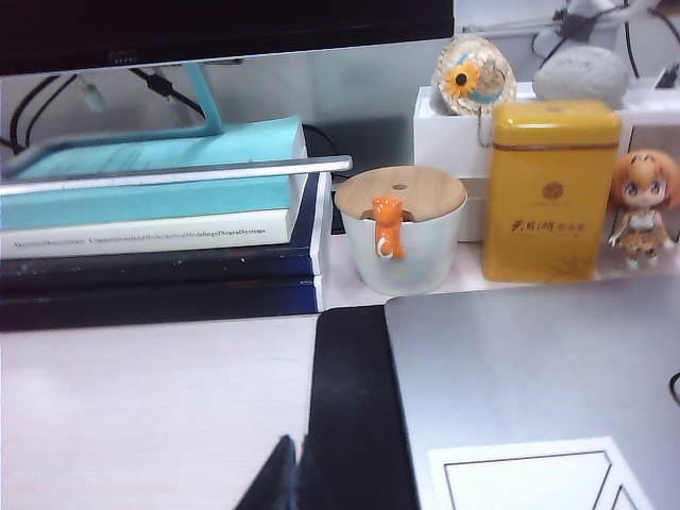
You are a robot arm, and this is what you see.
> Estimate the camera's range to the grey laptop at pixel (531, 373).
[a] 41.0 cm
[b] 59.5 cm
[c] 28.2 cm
c
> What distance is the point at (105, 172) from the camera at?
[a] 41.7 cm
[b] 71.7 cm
a
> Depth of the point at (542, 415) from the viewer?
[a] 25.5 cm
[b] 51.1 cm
a
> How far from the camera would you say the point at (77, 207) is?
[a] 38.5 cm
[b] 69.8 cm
a
